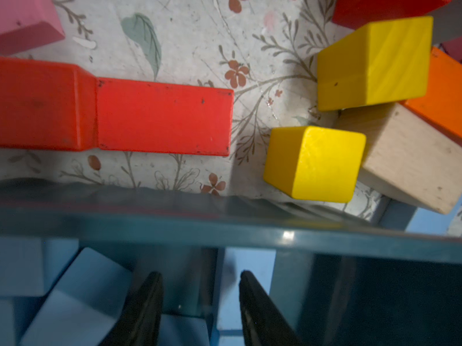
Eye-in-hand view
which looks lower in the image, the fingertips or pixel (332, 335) Pixel (332, 335)
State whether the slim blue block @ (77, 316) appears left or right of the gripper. Left
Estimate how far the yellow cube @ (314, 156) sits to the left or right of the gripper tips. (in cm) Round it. 4 cm to the right
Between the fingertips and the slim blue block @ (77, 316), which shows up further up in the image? The fingertips
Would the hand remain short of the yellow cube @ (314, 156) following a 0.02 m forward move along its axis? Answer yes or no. No
